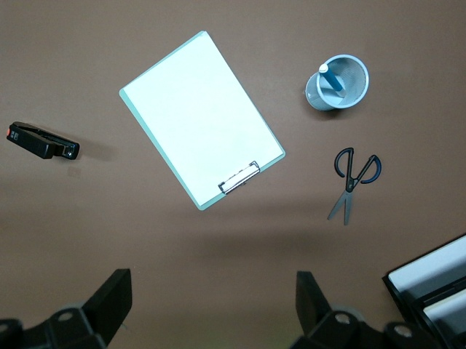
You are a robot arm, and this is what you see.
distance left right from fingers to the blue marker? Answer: right 161 millimeters
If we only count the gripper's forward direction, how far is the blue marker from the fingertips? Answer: 320 millimeters
